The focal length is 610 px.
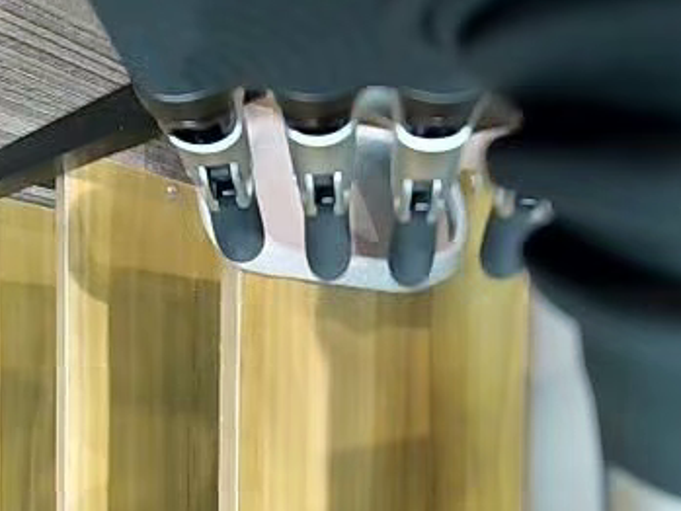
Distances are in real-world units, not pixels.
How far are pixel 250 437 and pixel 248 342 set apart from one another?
0.050 m

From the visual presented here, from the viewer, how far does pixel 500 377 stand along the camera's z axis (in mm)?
436

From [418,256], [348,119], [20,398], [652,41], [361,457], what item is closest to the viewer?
[652,41]

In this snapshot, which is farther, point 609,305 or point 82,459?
point 82,459

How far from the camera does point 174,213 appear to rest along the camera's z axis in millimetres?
488

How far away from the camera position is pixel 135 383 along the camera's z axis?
0.458 metres

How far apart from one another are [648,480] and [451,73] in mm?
55

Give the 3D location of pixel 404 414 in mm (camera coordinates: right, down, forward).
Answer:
(45, 110, 411)

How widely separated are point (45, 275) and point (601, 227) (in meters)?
0.586

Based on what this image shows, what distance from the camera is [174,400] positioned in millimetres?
473

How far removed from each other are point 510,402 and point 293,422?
18.1 centimetres

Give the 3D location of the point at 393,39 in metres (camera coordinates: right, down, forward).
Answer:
(0.006, -0.023, 0.071)

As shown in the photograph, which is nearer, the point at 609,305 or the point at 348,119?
the point at 609,305

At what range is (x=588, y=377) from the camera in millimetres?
76

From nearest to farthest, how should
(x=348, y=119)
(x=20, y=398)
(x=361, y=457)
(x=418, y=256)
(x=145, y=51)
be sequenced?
(x=145, y=51) → (x=348, y=119) → (x=418, y=256) → (x=361, y=457) → (x=20, y=398)

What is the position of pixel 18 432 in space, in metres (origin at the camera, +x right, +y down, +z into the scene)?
(-0.276, 0.154, 0.543)

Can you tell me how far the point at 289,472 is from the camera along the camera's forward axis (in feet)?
1.071

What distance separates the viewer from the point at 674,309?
5.7 centimetres

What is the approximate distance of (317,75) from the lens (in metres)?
0.080

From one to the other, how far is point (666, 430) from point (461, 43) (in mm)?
49

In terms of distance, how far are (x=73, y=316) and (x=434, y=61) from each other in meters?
0.416

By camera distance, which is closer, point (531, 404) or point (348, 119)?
point (348, 119)

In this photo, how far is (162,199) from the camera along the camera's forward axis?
48.2cm
